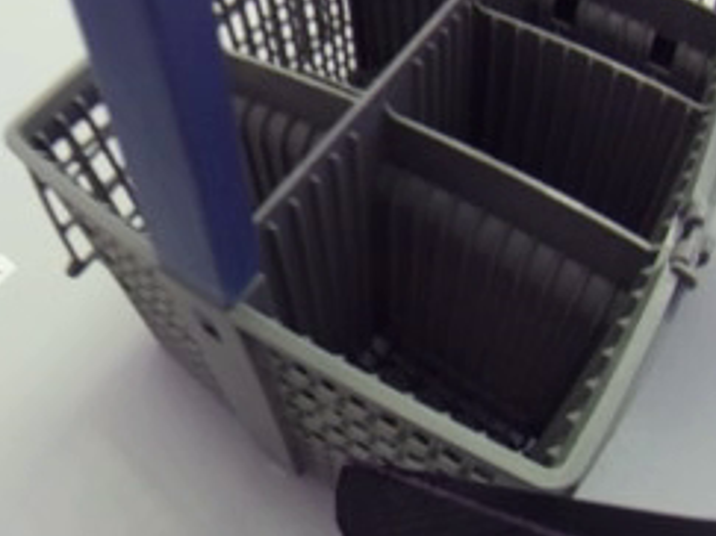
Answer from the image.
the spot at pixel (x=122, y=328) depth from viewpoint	0.25 m
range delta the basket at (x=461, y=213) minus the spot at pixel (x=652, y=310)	0.05 m
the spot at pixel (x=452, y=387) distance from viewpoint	0.22 m
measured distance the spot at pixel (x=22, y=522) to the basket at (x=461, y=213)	0.18 m
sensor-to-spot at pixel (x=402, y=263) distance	0.19 m
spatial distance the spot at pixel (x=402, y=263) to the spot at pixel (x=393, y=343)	0.04 m
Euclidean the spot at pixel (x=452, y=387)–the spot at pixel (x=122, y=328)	0.13 m
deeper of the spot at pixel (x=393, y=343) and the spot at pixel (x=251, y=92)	the spot at pixel (x=393, y=343)
